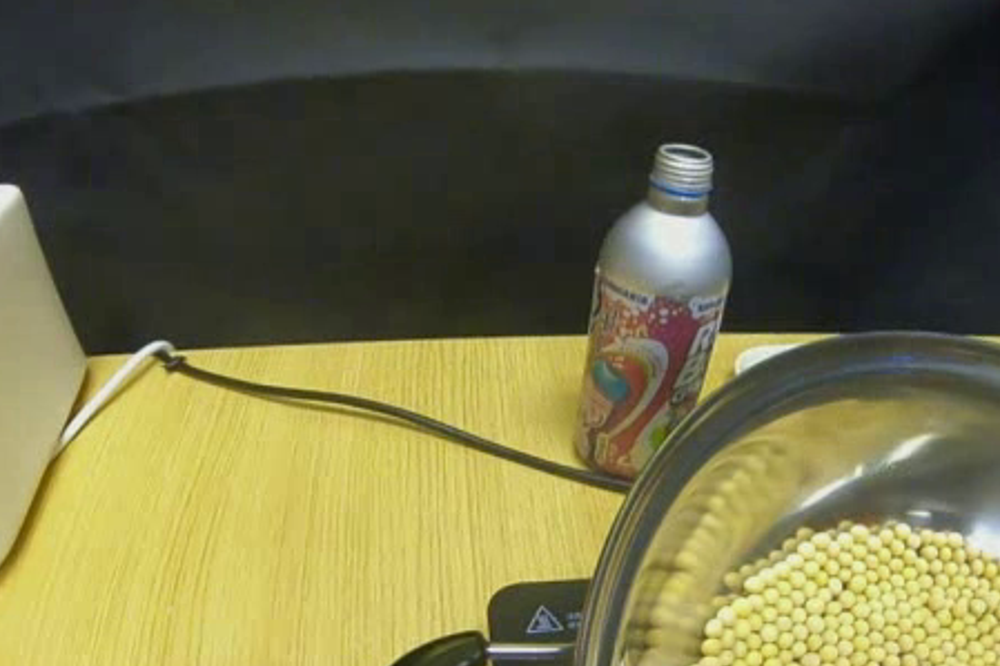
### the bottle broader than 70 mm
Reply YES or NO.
NO

